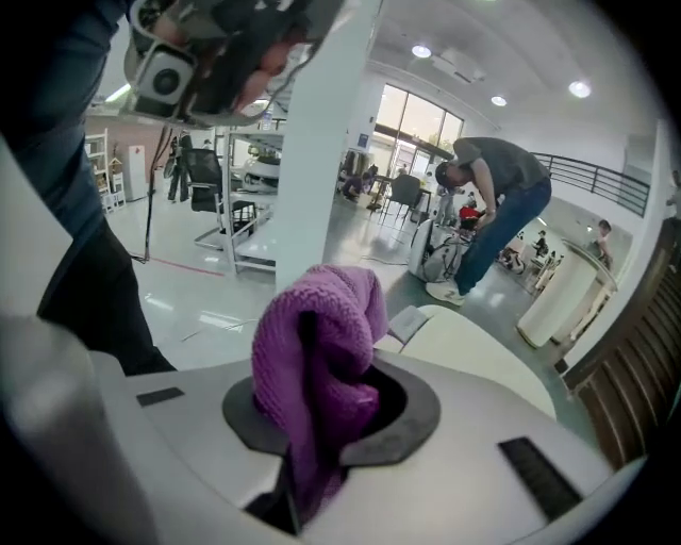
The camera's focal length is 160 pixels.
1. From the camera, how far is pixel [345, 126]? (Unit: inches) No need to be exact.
Approximately 22 inches.
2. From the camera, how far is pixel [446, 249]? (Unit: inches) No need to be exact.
I'd say 39 inches.
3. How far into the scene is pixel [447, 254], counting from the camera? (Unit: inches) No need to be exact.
The depth is 39 inches.
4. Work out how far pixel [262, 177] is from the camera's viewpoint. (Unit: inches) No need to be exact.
Estimated at 38 inches.
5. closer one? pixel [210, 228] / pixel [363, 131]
Going with pixel [210, 228].
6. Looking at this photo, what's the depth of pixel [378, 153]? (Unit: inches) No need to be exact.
Approximately 183 inches.
